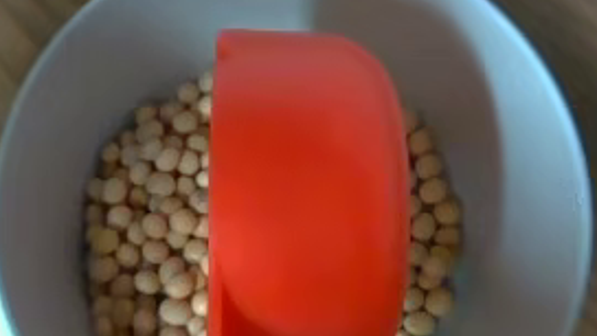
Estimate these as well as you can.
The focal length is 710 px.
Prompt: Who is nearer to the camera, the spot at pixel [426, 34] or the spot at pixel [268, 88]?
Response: spot at pixel [268, 88]

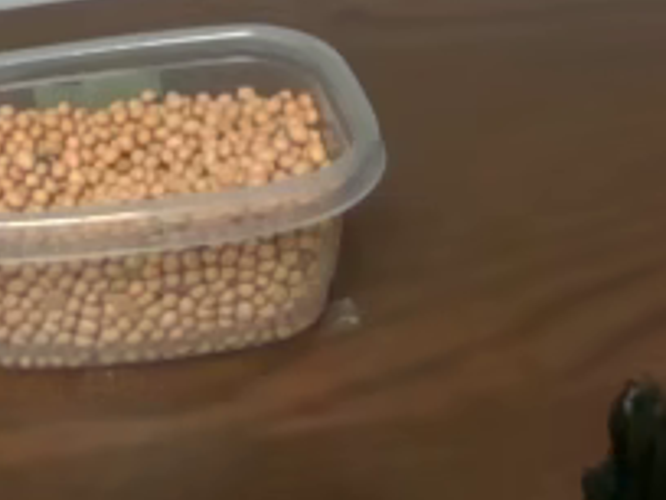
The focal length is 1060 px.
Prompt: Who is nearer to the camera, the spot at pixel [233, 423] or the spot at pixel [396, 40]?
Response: spot at pixel [233, 423]

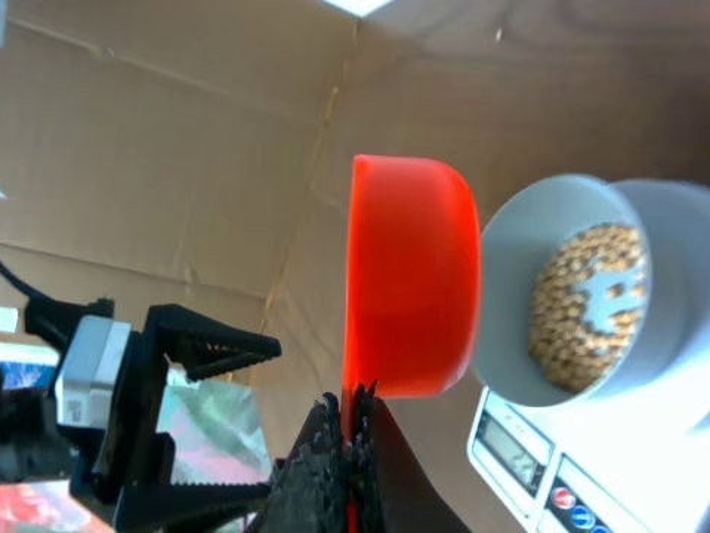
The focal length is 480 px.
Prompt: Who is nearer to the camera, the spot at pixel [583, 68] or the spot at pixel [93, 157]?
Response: spot at pixel [583, 68]

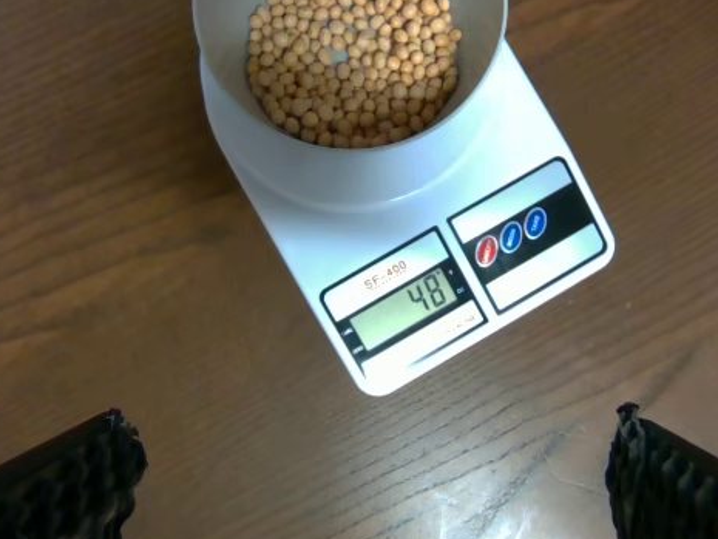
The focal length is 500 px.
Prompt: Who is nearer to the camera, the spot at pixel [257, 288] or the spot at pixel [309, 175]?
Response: spot at pixel [309, 175]

